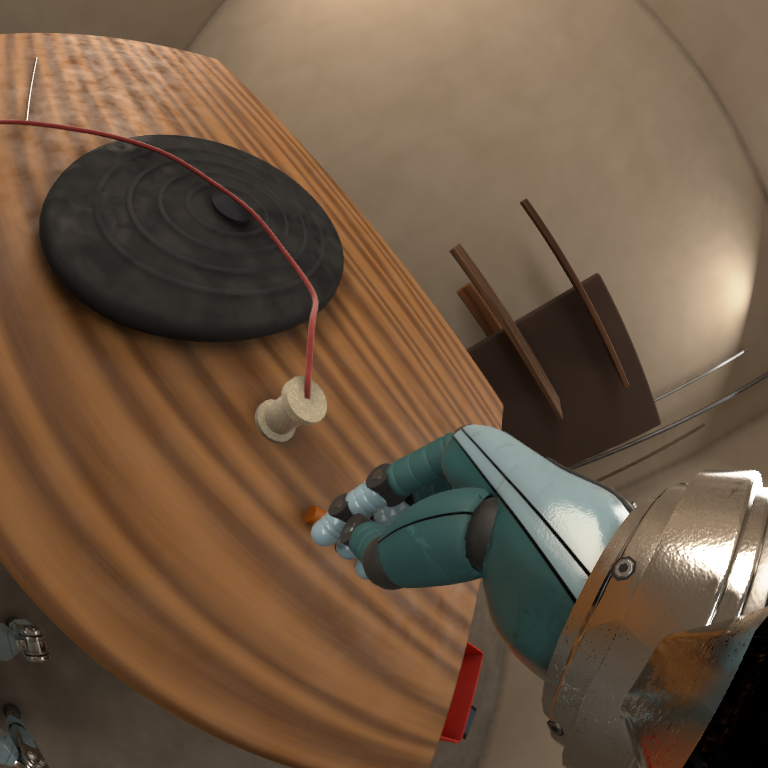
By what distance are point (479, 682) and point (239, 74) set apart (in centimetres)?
375.6

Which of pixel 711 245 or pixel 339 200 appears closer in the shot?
pixel 339 200

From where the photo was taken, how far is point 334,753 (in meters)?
0.178

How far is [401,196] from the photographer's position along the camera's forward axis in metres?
1.604

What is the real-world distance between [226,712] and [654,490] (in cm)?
248.2

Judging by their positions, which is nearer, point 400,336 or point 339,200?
point 400,336

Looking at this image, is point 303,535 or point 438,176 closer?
point 303,535

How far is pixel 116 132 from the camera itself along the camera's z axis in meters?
0.285

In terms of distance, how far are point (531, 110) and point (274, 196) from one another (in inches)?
59.30

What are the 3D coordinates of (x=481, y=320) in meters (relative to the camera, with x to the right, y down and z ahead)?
(0.495, -0.323, 1.695)

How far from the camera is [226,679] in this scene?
0.170 meters

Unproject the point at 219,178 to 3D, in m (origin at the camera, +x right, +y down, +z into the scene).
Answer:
(-0.224, -0.279, 0.377)

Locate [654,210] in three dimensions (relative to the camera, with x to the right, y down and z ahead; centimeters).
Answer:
(132.2, -84.8, 118.1)

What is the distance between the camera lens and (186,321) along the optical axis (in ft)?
0.873

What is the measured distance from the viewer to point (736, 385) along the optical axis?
52.73 inches

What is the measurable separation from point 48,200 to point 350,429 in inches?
16.39

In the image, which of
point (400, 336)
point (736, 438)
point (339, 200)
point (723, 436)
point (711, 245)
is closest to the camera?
point (400, 336)

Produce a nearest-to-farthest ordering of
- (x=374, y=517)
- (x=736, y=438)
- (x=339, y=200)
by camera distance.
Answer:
1. (x=374, y=517)
2. (x=339, y=200)
3. (x=736, y=438)

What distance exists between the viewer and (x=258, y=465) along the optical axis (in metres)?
0.291

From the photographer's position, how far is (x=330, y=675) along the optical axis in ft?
0.748

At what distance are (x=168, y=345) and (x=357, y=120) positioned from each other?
1.797m

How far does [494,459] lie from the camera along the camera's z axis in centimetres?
8.9

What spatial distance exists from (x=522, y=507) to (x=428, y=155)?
5.968 ft
